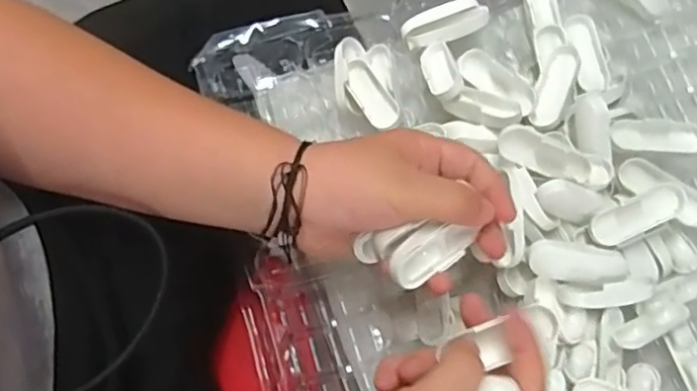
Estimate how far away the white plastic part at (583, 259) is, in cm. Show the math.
Edge pixels: (527, 257), (628, 272)
True span ≈ 6.7 cm
Span in pixels = √((628 − 527)² + (272 − 257)²) = 102 px
Focal length ≈ 640 px
Distance = focal length × true span ÷ span in pixels = 640 × 6.7 ÷ 102 = 42.0 cm
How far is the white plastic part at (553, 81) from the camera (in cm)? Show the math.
Edge pixels: (571, 45), (539, 128)
True span ≈ 6.5 cm
Span in pixels = √((571 − 539)² + (128 − 45)²) = 89 px
Distance = focal length × true span ÷ span in pixels = 640 × 6.5 ÷ 89 = 46.7 cm
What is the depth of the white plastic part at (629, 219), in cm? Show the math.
Edge pixels: (592, 239), (679, 194)
True span ≈ 6.6 cm
Span in pixels = √((679 − 592)² + (239 − 194)²) = 98 px
Distance = focal length × true span ÷ span in pixels = 640 × 6.6 ÷ 98 = 43.1 cm
